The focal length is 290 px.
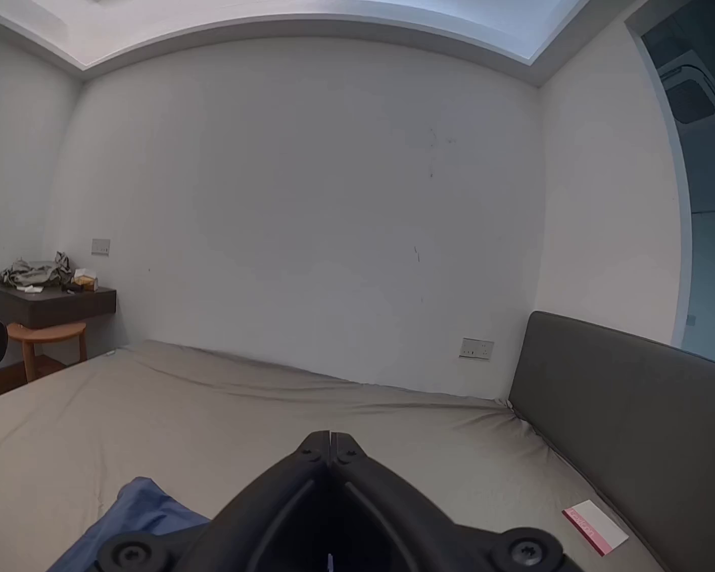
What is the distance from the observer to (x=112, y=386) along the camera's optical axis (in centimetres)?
73.1

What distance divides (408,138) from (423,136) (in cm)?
7.9

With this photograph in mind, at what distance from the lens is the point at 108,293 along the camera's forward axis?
1.22 meters

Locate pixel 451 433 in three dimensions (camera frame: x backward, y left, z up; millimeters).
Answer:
(-950, -365, -541)

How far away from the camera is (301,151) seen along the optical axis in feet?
4.21

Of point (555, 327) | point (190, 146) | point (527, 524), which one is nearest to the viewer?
point (527, 524)

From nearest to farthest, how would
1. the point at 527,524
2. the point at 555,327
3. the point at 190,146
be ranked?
the point at 527,524 < the point at 555,327 < the point at 190,146

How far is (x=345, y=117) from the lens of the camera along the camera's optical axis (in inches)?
50.64

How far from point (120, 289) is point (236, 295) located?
2.562 ft

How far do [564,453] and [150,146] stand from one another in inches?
97.88

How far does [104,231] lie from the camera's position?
126.5 centimetres

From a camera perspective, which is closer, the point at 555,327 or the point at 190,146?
the point at 555,327

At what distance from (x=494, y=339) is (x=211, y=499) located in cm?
137.6

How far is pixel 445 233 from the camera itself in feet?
4.35

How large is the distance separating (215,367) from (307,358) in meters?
0.44

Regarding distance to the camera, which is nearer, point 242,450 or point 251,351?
point 242,450

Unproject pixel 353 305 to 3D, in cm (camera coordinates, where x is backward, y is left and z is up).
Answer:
(-132.3, 1.8, -9.1)

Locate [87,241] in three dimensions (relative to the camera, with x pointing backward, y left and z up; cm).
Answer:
(-126.3, 168.6, 34.2)

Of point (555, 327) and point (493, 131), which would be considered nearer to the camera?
point (555, 327)

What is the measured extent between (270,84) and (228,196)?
67.1 cm

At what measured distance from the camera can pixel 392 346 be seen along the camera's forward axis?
1337mm

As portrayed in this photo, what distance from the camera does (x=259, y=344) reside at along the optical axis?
131.7 centimetres

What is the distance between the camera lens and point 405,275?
1326 mm
